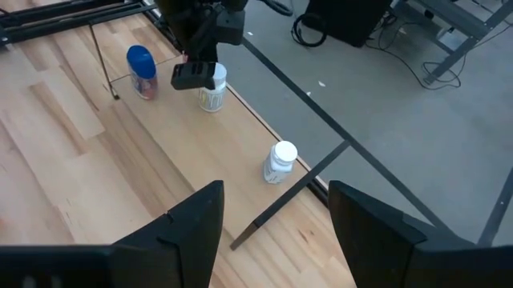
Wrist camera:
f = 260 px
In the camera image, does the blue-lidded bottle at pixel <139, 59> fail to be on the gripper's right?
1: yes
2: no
1: yes
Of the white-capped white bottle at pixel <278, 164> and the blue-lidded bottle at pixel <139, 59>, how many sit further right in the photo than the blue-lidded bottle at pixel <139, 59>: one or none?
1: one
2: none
1: one
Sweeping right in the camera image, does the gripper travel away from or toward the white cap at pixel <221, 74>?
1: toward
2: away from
2: away from
